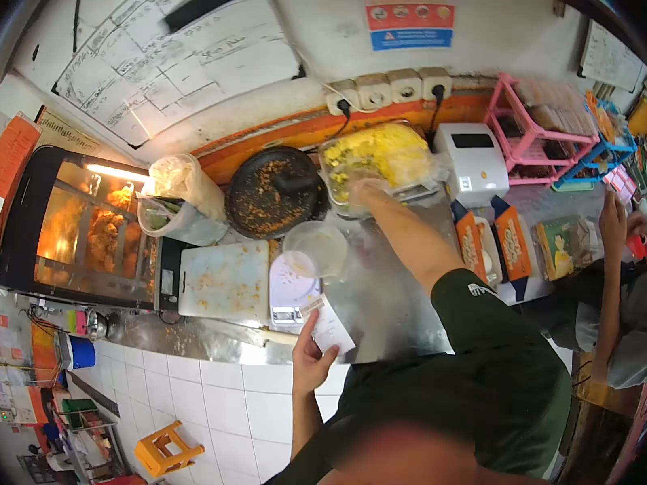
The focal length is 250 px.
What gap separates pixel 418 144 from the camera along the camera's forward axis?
0.593 metres

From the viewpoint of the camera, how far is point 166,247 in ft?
2.382

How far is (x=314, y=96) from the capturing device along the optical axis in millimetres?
584

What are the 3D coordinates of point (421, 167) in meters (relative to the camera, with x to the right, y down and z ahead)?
(0.250, -0.192, 0.583)

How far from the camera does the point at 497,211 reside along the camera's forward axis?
0.578 m

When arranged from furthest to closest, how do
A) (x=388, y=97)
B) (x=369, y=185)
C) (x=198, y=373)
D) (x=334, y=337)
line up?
(x=198, y=373) → (x=388, y=97) → (x=369, y=185) → (x=334, y=337)

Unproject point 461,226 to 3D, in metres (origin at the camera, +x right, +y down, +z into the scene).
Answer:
(0.349, -0.041, 0.560)

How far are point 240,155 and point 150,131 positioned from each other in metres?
0.339

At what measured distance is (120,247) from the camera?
54.3 cm

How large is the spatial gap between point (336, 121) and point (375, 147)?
140 mm

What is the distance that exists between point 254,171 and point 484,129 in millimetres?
719

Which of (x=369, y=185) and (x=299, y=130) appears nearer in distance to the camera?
(x=369, y=185)

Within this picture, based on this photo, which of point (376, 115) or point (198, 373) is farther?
point (198, 373)

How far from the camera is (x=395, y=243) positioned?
1.328ft

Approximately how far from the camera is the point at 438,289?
305mm

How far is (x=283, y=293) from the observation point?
24.98 inches

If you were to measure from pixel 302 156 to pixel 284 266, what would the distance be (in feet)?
1.088

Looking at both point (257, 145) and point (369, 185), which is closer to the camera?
point (369, 185)

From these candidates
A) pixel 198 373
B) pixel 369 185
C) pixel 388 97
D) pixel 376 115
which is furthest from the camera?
pixel 198 373

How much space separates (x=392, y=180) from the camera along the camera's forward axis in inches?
24.72

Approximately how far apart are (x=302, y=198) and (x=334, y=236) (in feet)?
0.465

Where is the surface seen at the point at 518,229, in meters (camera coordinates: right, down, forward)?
(0.479, -0.036, 0.472)

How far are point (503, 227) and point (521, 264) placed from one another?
12.2 centimetres
